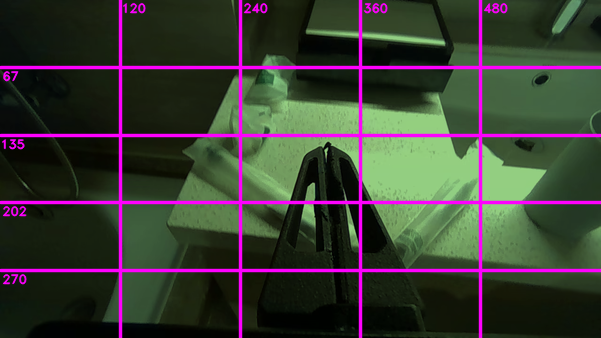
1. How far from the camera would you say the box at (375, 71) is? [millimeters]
It's 436 mm away.
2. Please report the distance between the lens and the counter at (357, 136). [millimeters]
It's roughly 392 mm from the lens.
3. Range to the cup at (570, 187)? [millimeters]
Somewhere near 267 mm.
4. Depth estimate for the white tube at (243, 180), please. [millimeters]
Its depth is about 340 mm.
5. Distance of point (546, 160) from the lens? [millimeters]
Approximately 575 mm.
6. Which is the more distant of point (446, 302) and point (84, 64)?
point (84, 64)
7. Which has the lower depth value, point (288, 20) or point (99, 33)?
Looks like point (99, 33).
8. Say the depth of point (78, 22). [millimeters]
Roughly 486 mm.
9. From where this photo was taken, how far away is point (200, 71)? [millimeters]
525 mm or so.
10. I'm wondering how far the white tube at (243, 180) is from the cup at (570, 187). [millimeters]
My estimate is 313 mm.
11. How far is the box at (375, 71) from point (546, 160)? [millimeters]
Somewhere around 410 mm.
